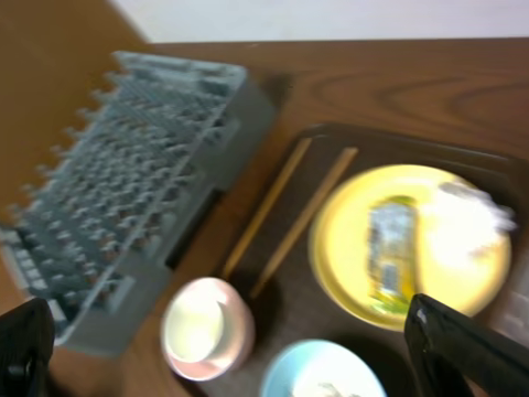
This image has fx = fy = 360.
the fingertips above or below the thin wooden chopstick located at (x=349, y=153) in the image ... Below.
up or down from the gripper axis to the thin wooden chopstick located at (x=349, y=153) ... Down.
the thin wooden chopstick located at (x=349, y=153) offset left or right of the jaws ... Right 169 mm.
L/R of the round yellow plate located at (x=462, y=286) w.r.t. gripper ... Right.
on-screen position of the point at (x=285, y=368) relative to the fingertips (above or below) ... Below.
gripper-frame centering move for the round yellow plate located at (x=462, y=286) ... Right 230 mm / down 149 mm.
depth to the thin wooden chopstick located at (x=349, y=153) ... 482 mm.
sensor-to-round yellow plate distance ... 342 mm.
